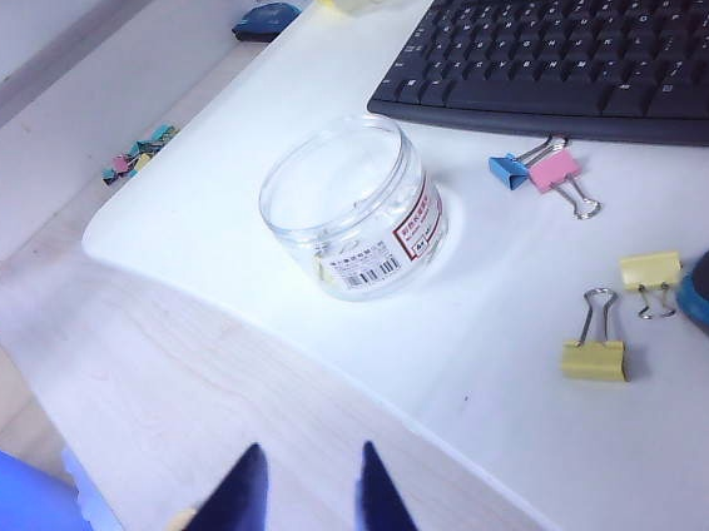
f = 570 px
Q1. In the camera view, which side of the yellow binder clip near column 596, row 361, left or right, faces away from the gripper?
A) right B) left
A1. A

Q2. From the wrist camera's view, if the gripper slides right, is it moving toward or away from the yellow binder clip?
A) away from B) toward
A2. B

